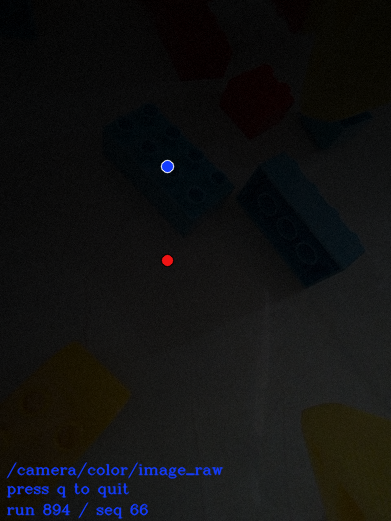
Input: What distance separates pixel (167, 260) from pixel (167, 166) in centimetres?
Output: 4.4
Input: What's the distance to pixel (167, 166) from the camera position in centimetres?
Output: 14.8
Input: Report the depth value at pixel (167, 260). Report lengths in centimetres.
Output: 15.7
